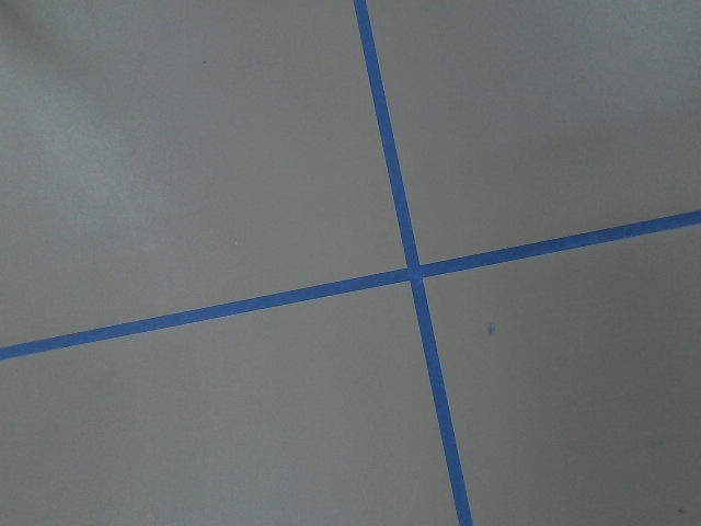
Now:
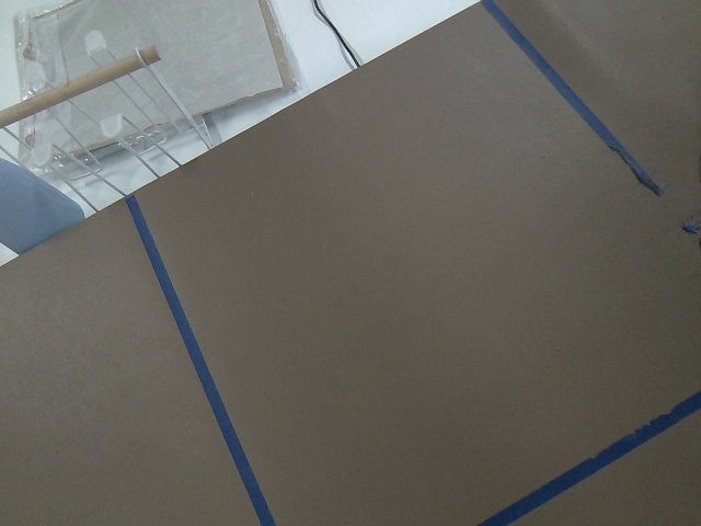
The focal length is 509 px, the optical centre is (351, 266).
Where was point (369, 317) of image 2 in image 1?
[546, 23]
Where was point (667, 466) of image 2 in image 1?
out of view
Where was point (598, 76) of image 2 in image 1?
out of view
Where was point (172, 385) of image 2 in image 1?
[327, 34]
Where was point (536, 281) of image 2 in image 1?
out of view
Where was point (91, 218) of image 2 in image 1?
out of view
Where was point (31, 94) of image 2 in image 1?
out of view
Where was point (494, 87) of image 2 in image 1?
out of view
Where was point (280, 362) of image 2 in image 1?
[443, 42]
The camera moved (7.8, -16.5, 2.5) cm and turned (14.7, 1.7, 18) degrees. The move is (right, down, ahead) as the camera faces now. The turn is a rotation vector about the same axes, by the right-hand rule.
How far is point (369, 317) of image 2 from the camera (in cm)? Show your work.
Match in image 1: (546, 23)
Lens distortion: small
Without the rotation = (546, 23) rotated by (-14.7, -1.7, -18) degrees = (455, 128)
Disparity in y = 128 - 317 = -189 px
Pixels from centre = 128 - 266 = -138 px
Depth = (focal length * move down - pixels from centre * move ahead) / disparity = (509 * (-16.5) - (-138) * 2.5) / (-189) = (-8398.5 - (-345)) / (-189) = -8053.5 / (-189) = 42.6 cm
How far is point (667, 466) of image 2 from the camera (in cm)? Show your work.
Match in image 1: out of view, so can't triangulate
Estimated depth ~ 36.2 cm
